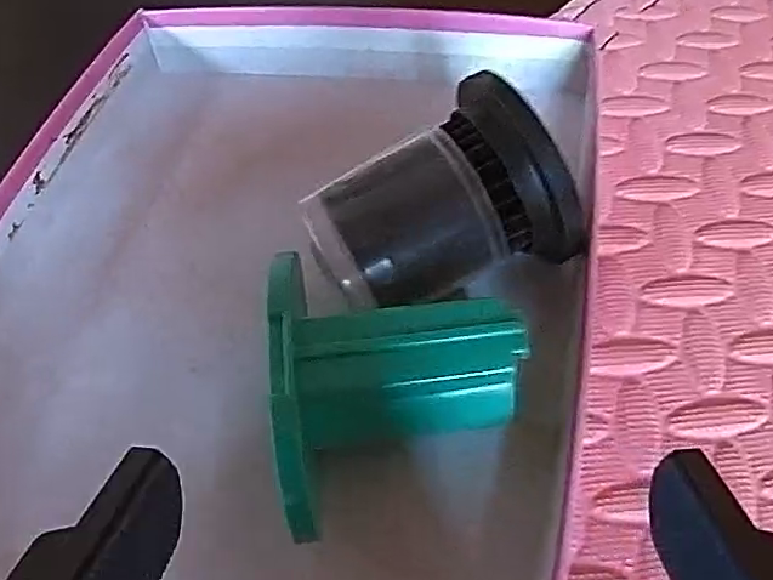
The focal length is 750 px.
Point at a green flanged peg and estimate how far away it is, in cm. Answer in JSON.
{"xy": [426, 365], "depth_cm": 16.7}
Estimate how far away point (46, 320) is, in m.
0.222
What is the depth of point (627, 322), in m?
0.211
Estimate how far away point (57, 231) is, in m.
0.246
